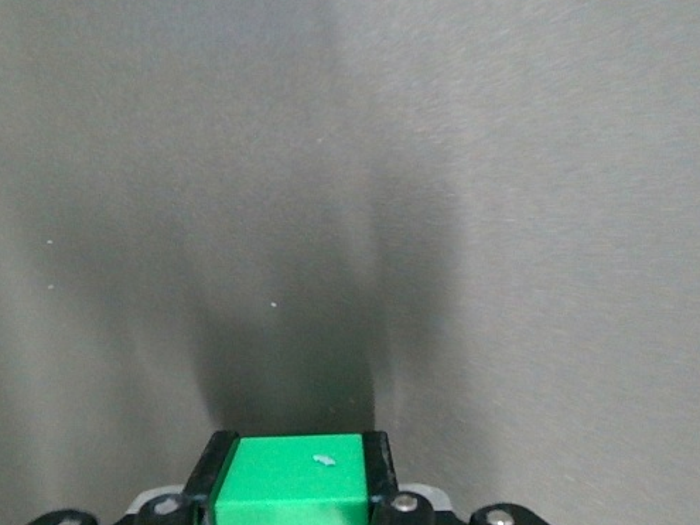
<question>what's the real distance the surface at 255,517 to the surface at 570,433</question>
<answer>3.7 in</answer>
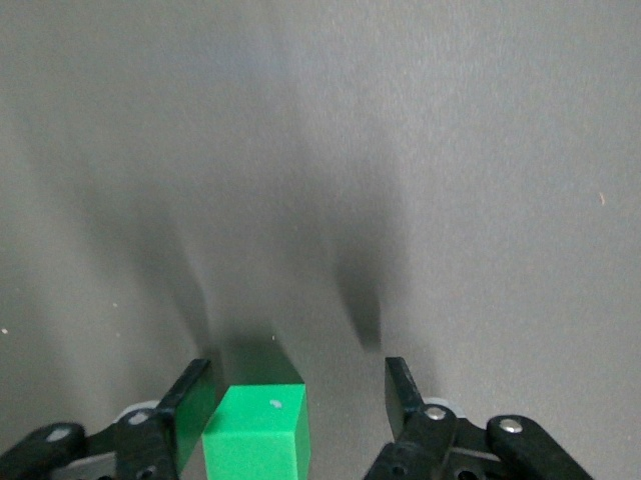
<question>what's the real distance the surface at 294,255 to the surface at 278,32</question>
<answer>3.5 in</answer>
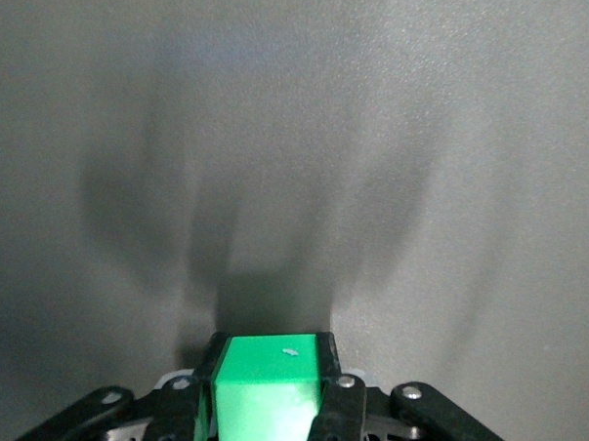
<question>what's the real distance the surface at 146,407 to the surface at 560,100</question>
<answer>7.2 in</answer>
